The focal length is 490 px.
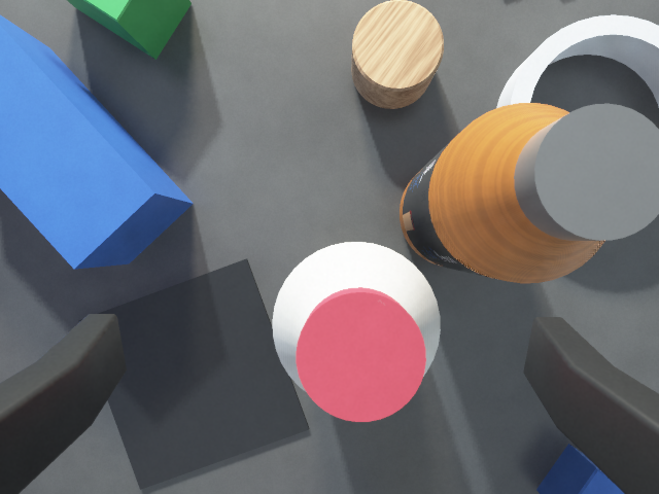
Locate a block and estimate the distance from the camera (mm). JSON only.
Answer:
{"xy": [75, 162], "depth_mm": 205}

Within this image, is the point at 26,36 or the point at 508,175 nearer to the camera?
the point at 508,175

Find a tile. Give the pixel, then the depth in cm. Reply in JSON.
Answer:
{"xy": [200, 376], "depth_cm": 25.5}

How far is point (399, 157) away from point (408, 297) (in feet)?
0.433

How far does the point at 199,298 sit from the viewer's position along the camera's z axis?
10.04 inches

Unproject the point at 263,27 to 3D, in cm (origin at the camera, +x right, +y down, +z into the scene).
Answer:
(-3.5, -11.5, 25.6)

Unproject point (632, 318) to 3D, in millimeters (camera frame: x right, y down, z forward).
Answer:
(155, 37, 251)

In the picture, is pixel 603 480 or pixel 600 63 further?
pixel 600 63

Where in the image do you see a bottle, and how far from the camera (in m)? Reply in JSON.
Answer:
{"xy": [356, 329], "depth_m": 0.113}

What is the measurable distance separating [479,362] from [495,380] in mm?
12

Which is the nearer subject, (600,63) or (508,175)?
(508,175)

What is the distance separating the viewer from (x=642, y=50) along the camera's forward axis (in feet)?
0.768

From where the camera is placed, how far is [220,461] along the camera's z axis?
25.8cm

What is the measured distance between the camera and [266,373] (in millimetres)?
254

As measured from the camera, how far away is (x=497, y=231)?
0.442ft

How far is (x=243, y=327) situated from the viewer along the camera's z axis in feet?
0.835

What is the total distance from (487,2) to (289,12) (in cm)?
10.2

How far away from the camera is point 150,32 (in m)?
0.239

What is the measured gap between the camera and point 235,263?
254 millimetres

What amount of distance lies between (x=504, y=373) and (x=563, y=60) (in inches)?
6.45

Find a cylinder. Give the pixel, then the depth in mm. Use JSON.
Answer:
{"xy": [395, 54], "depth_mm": 223}
